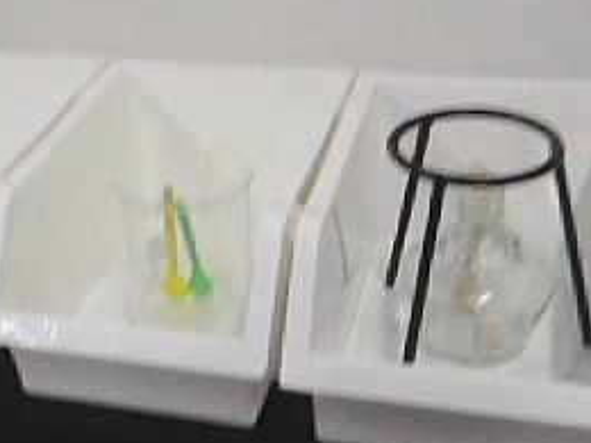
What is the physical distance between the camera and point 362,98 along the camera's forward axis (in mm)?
655

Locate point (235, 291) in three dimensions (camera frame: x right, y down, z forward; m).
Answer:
(-0.034, 0.041, 0.645)

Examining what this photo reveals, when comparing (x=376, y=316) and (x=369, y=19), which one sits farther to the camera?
(x=369, y=19)

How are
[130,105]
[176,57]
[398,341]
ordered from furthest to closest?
[176,57]
[130,105]
[398,341]

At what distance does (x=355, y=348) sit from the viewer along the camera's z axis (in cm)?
59.6

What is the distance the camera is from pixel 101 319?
65.1cm

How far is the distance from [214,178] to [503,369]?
0.227 meters

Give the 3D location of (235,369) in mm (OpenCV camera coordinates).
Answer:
(-27, 69, 521)

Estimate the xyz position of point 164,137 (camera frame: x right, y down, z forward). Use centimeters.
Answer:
(-8.4, -5.4, 72.7)

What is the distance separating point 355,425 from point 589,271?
0.156 metres

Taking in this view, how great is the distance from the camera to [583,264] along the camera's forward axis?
2.017ft

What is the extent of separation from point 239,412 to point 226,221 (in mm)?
101

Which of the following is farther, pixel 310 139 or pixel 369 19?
pixel 369 19

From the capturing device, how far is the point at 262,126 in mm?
709

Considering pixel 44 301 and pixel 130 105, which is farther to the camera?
pixel 130 105

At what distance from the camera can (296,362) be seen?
20.23 inches

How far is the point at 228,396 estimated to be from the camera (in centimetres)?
55.7

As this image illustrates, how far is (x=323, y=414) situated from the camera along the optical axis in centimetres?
54.7

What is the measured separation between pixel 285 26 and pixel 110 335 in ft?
0.966

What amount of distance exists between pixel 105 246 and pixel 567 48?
0.306 meters

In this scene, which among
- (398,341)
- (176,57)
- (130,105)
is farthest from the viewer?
(176,57)

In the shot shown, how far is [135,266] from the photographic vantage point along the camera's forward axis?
62.7cm
